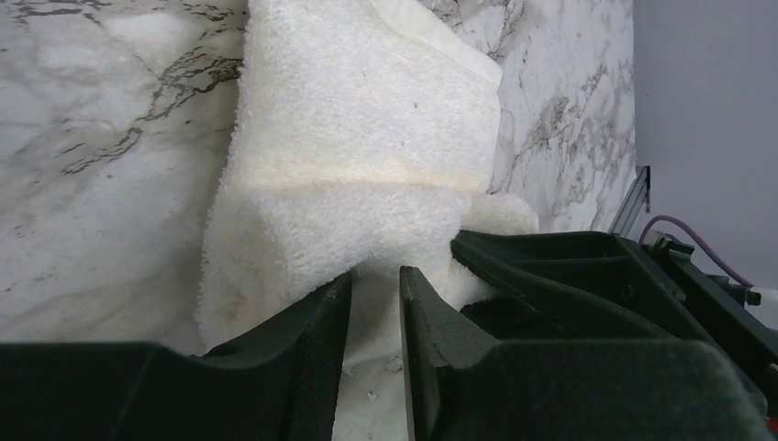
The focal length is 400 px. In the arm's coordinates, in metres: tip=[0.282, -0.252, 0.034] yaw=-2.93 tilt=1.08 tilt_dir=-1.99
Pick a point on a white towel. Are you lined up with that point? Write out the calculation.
White towel: pixel (367, 110)
Where the gripper would land, going straight down: (373, 274)
Gap right in the picture ≈ 0.007 m
Gap up in the picture ≈ 0.062 m
Picture right, in the arm's axes = (cos(yaw), sin(yaw)) = (cos(-2.93), sin(-2.93)) = (-0.978, -0.210)
Picture up, in the arm's axes = (-sin(yaw), cos(yaw)) = (0.210, -0.978)
Move = gap right · picture right + gap up · picture up = 0.007 · (-0.978, -0.210) + 0.062 · (0.210, -0.978) = (0.006, -0.062) m
Goal = tip + move = (0.282, -0.252) + (0.006, -0.062) = (0.288, -0.314) m
Length of the move = √(0.006² + (-0.062)²) = 0.062 m
Lined up (within 0.02 m)? 0.062 ≥ 0.02, so no
